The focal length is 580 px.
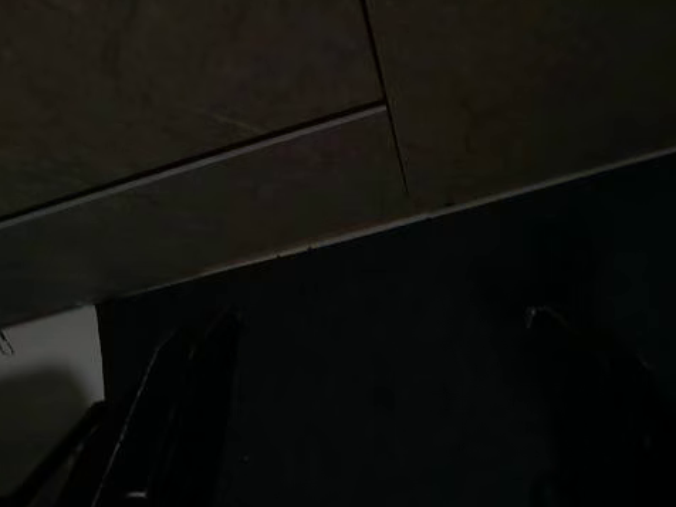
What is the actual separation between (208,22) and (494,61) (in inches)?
7.77

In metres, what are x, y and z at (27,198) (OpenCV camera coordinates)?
(-0.242, -0.043, 0.450)

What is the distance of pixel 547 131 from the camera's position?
52.3cm

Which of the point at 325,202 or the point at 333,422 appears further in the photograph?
the point at 333,422

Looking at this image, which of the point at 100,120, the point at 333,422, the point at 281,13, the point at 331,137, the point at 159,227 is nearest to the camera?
the point at 281,13

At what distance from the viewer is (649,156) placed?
68.5cm

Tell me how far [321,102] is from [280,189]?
14.3cm

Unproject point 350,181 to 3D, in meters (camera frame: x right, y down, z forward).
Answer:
(0.011, -0.068, 0.541)

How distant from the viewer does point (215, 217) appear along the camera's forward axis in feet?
1.855

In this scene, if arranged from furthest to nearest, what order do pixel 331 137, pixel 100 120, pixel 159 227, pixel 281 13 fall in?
pixel 159 227, pixel 331 137, pixel 100 120, pixel 281 13

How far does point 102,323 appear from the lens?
809 millimetres

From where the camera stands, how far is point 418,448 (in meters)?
0.688

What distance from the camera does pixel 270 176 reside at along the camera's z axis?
1.638 feet

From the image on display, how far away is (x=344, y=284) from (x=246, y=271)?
5.34 inches

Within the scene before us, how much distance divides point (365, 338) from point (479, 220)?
20.8 centimetres

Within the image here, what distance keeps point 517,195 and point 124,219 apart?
0.465 meters

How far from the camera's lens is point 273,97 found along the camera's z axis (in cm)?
38.4

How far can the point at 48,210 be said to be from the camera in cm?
47.5

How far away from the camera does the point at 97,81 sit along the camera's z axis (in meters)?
0.335

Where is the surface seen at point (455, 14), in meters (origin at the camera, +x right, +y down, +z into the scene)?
(0.069, -0.141, 0.338)

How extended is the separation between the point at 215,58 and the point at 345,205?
11.25 inches

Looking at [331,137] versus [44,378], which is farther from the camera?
[44,378]

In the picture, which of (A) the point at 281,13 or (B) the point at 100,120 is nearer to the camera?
(A) the point at 281,13
